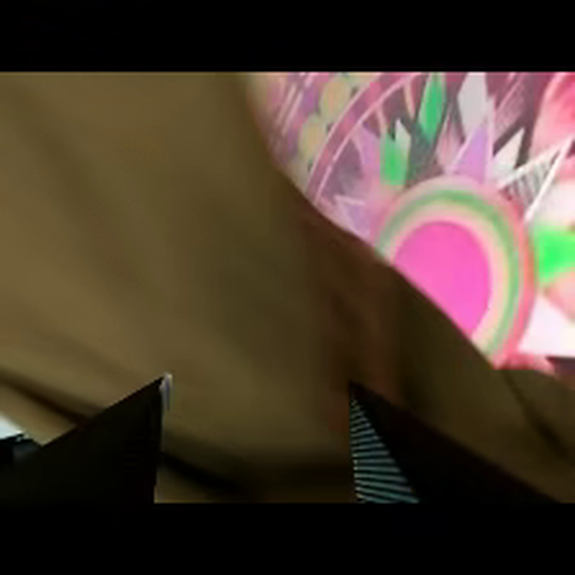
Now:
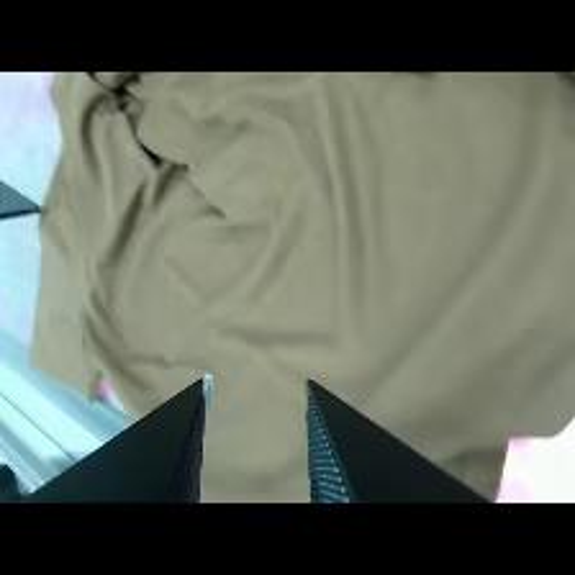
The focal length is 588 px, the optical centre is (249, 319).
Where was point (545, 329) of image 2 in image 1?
out of view
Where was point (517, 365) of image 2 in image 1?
out of view
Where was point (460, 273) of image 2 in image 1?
out of view
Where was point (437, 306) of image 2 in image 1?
out of view
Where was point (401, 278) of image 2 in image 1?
out of view
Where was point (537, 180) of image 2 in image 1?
out of view
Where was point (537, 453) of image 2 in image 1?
out of view
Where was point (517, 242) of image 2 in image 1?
out of view
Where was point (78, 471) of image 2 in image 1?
on the gripper
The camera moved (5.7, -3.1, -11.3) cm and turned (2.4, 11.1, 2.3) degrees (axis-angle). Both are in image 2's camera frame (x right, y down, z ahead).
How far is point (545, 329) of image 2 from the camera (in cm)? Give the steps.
In image 1: out of view, so can't triangulate
Depth by eye ≈ 30.0 cm
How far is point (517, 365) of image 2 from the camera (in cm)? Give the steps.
In image 1: out of view, so can't triangulate
Depth by eye ≈ 31.0 cm
